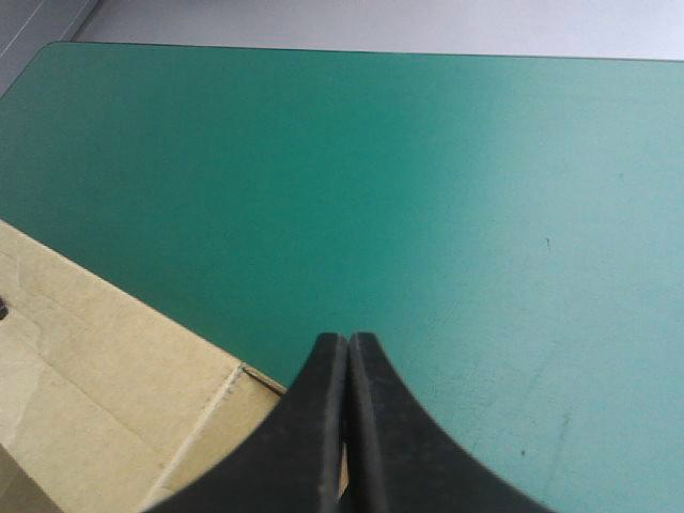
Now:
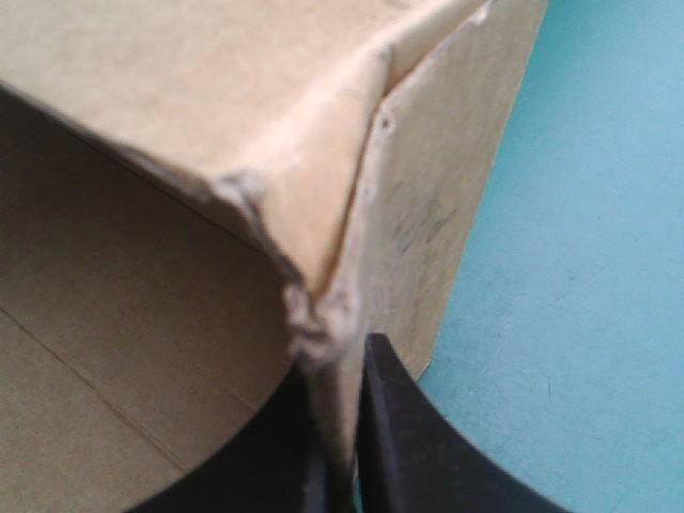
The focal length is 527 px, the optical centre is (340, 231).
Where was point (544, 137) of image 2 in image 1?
[410, 234]
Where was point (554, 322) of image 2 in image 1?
[434, 348]
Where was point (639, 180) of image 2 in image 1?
[467, 245]
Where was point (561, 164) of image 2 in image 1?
[423, 249]
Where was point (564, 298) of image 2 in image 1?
[438, 332]
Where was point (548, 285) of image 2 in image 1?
[428, 327]
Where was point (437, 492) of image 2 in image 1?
on the gripper
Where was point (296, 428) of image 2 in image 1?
on the gripper
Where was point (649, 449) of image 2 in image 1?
[494, 404]
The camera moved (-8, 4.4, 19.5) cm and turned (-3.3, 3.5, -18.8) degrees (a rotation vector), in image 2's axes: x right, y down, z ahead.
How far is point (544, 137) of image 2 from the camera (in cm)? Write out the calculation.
Same point in image 1: (410, 234)
Lens distortion: small
Corrected for the turn = (410, 234) rotated by (3.3, -3.5, 18.8) degrees = (378, 221)
Parallax in x = 378 - 544 = -166 px
Pixels from centre = 378 - 340 = 38 px
Depth = (focal length × move right - pixels from centre × move ahead) / parallax = (527 × (-8) - 38 × 19.5) / (-166) = (-4216 - 741) / (-166) = -4957 / (-166) = 29.9 cm
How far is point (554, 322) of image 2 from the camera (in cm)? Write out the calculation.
Same point in image 1: (434, 348)
Lens distortion: small
Corrected for the turn = (434, 348) rotated by (3.3, -3.5, 18.8) degrees = (364, 335)
Parallax in x = 364 - 554 = -190 px
Pixels from centre = 364 - 340 = 24 px
Depth = (focal length × move right - pixels from centre × move ahead) / parallax = (527 × (-8) - 24 × 19.5) / (-190) = (-4216 - 468) / (-190) = -4684 / (-190) = 24.7 cm
